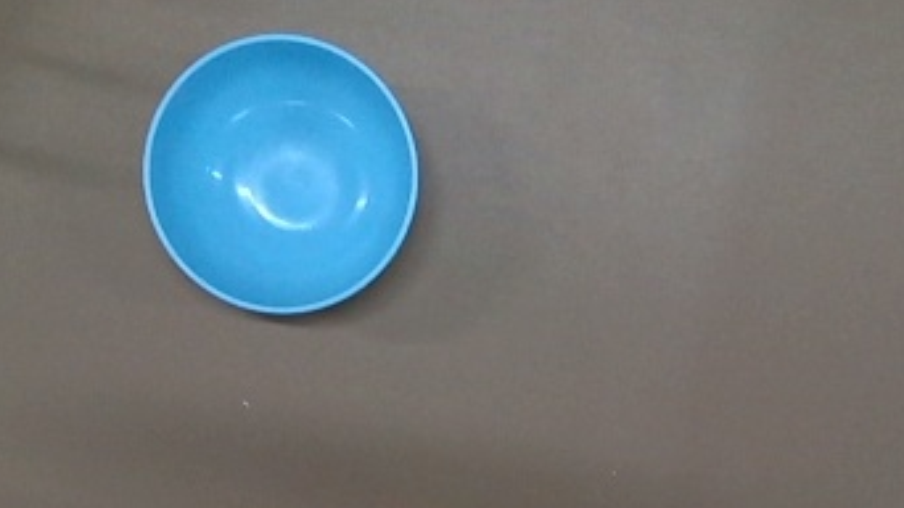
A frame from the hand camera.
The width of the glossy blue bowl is 137 mm.
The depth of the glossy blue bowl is 539 mm.
